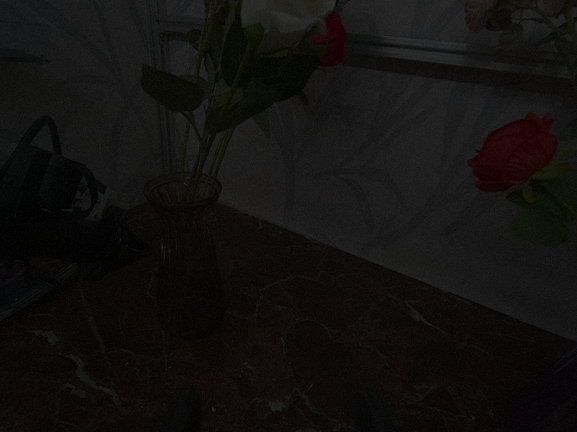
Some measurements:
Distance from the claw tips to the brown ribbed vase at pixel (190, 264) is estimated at 36.0 centimetres.
